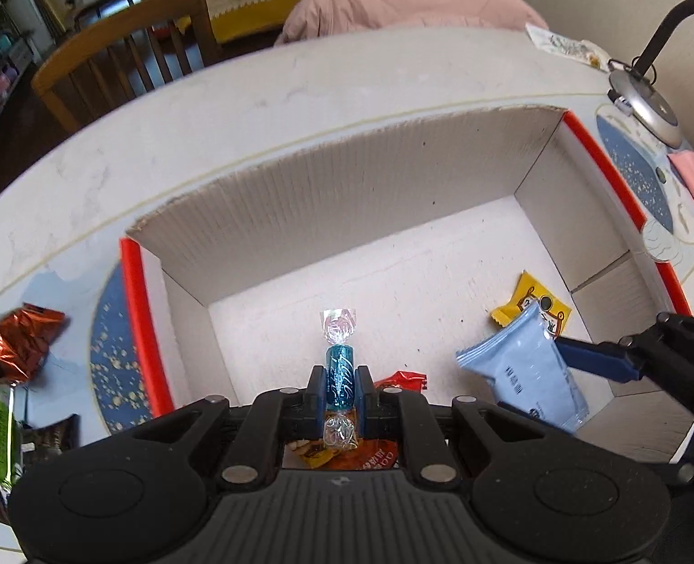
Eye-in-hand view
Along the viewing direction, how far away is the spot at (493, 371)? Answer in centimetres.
about 15.7 centimetres
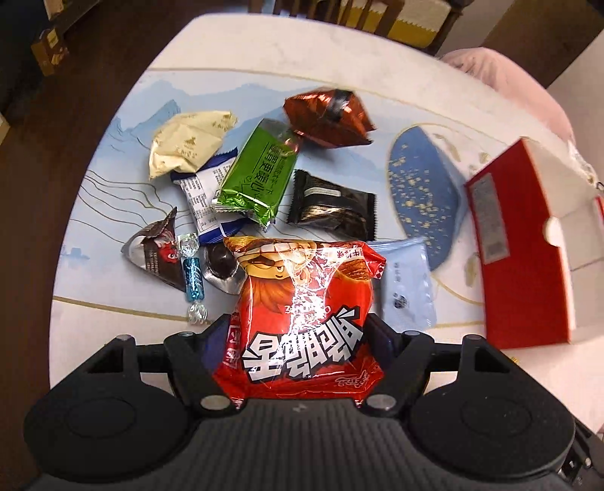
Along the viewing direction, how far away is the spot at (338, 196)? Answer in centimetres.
about 22.4 centimetres
